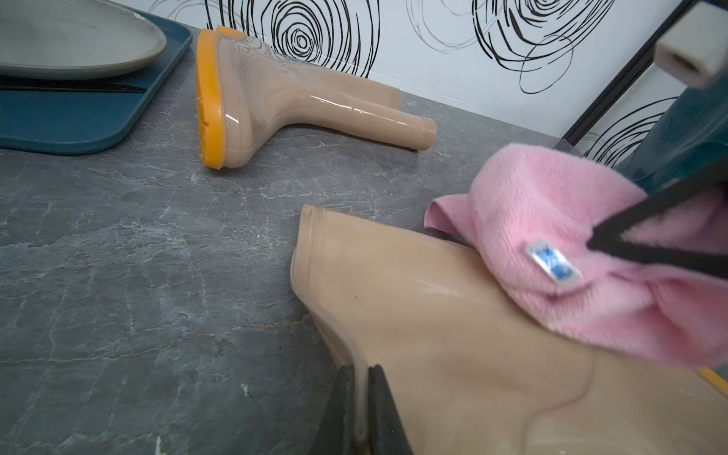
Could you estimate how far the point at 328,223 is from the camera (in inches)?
8.07

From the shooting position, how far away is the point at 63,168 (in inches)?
7.36

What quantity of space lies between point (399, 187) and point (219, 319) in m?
0.223

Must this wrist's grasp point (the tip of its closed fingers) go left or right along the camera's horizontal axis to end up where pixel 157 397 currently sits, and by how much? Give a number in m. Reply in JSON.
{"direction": "left", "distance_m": 0.100}

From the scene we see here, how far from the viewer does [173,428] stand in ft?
0.393

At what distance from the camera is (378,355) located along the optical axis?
0.504 ft

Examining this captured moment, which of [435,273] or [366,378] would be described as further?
[435,273]

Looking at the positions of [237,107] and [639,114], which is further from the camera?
[639,114]

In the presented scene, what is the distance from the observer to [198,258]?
176 mm

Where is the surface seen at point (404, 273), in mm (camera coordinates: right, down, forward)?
(32, 31, 189)

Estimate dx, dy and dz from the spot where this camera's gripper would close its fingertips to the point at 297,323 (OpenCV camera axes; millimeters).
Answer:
(-42, 7, 72)

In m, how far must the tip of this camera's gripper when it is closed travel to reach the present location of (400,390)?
0.062

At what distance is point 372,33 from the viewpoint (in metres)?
0.507

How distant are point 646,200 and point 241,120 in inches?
10.64

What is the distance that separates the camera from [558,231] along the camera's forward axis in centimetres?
17.0

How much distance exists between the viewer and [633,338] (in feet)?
0.570

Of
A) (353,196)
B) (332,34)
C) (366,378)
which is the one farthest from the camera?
(332,34)

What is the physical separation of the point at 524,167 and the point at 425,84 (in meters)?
0.482

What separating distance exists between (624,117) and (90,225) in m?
1.000

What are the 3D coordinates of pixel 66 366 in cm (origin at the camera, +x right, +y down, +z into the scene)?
(-14.2, 6.1, 12.2)

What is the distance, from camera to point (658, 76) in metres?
0.589

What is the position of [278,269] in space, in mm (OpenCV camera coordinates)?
(-62, 27, 189)

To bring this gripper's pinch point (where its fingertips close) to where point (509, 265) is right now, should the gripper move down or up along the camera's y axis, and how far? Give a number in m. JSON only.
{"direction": "up", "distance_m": 0.028}

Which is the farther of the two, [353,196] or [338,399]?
[353,196]

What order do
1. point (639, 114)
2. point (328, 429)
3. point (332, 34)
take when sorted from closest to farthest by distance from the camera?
point (328, 429) < point (332, 34) < point (639, 114)

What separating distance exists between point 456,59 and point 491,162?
476 millimetres

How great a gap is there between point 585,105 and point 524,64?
0.247 meters
